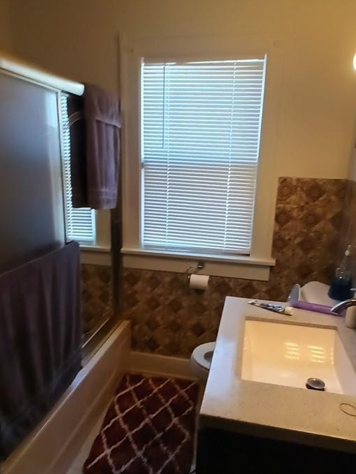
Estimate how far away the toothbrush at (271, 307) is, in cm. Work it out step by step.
Edges: (249, 304), (292, 310)
Real size across the line of sight ≈ 17.9 cm
Size in the image = √((292 - 249)² + (310 - 304)²) = 43 px
Focal length ≈ 380 px
Depth = focal length · real size / size in the image = 380 · 17.9 / 43 = 158.2 cm
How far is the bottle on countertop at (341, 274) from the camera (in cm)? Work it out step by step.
Edges: (346, 249), (346, 299)
Real size across the line of sight ≈ 23.9 cm
Size in the image = 299 - 249 = 50 px
Depth = focal length · real size / size in the image = 380 · 23.9 / 50 = 181.6 cm
